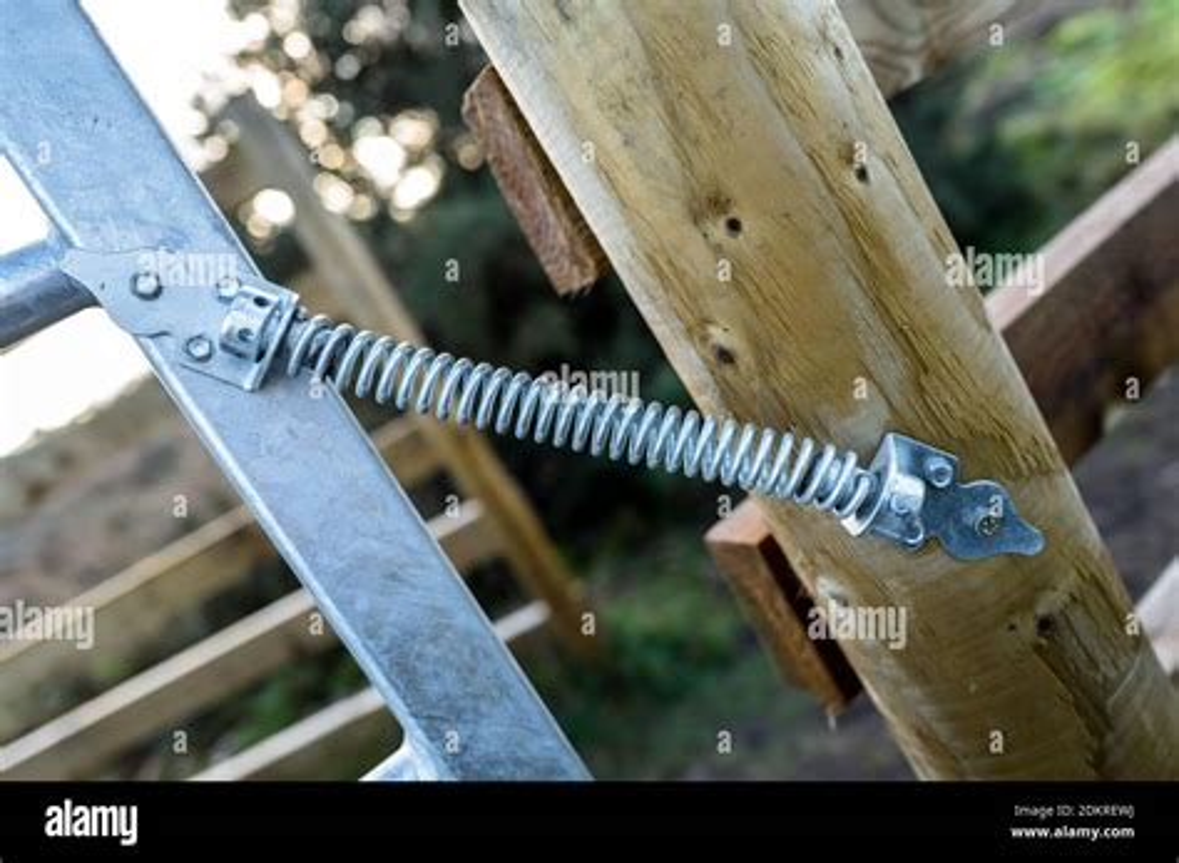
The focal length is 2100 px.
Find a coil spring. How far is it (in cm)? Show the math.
Location: (580, 419)
Endpoints: (292, 344), (874, 488)
Span in pixels = sqrt((874 - 292)**2 + (488 - 344)**2) = 600 px
True span ~ 22.6 cm
Distance = focal length * true span / span in pixels = 2100 * 22.6 / 600 = 79.1 cm
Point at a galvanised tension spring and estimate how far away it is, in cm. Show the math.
Location: (558, 409)
Endpoints: (65, 267), (1043, 543)
Span in pixels = sqrt((1043 - 65)**2 + (543 - 267)**2) = 1016 px
True span ~ 38.2 cm
Distance = focal length * true span / span in pixels = 2100 * 38.2 / 1016 = 79.0 cm
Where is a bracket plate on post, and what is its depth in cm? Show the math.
Location: (941, 506)
Endpoints: (871, 471), (1043, 545)
Span in pixels = sqrt((1043 - 871)**2 + (545 - 471)**2) = 187 px
True span ~ 7.3 cm
Distance = focal length * true span / span in pixels = 2100 * 7.3 / 187 = 82.0 cm
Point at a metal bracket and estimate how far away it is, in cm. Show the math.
Location: (190, 312)
Endpoints: (63, 262), (279, 346)
Span in pixels = sqrt((279 - 63)**2 + (346 - 262)**2) = 232 px
True span ~ 8.5 cm
Distance = focal length * true span / span in pixels = 2100 * 8.5 / 232 = 76.9 cm
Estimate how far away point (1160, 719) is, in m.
0.921
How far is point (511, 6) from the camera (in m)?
0.770
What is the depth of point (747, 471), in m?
0.789
